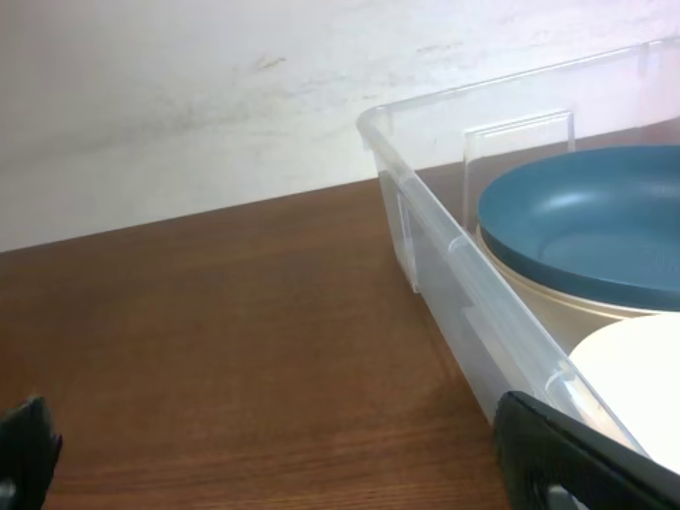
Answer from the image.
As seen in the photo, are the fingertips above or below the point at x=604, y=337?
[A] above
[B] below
[B] below
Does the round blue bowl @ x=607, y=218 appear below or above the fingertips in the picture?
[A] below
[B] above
[B] above
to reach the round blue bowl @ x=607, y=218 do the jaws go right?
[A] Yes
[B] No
[A] Yes
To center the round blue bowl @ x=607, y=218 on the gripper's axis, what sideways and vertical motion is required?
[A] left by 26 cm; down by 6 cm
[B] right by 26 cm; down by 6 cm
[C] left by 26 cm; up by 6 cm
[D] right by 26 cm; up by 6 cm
[B] right by 26 cm; down by 6 cm
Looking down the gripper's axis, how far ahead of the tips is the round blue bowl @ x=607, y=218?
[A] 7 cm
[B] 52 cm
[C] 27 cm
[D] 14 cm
[C] 27 cm
